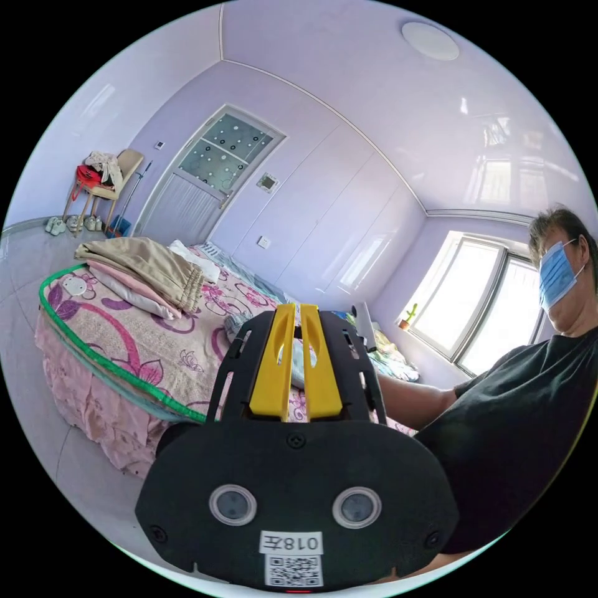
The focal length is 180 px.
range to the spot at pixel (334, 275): 2.07 metres.
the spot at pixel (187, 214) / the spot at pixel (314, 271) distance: 1.53 metres.
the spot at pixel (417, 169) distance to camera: 1.49 metres.
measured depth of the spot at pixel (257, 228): 1.67 metres.
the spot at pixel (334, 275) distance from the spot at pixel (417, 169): 1.77 metres.
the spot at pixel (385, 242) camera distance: 2.10 metres.
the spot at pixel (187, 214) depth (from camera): 1.42 metres.
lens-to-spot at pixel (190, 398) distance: 0.26 metres.
